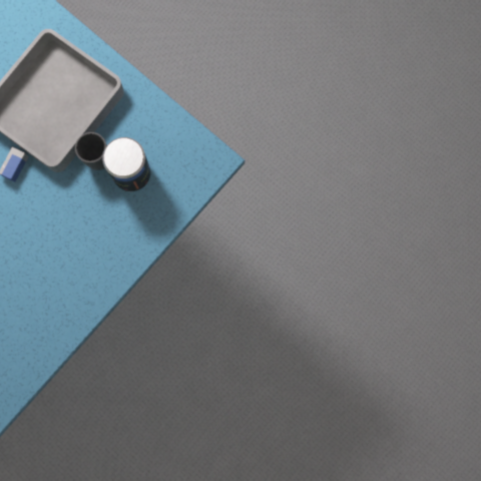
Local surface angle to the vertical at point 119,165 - 90 deg
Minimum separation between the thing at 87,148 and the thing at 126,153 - 0.6 centimetres
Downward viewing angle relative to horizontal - 81 deg
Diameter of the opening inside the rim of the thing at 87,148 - 5.2 centimetres
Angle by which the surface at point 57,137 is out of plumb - 90 deg
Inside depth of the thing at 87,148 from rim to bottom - 7.0 centimetres
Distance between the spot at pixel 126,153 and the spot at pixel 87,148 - 13.4 centimetres
